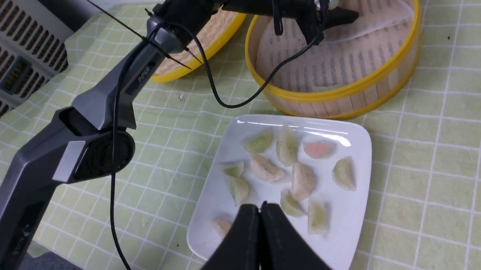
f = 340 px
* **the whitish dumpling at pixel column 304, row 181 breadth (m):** 0.034
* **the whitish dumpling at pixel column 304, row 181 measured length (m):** 0.049
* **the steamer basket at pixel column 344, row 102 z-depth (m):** 0.474
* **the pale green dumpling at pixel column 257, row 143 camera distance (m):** 0.527
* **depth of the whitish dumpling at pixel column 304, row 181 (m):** 0.476
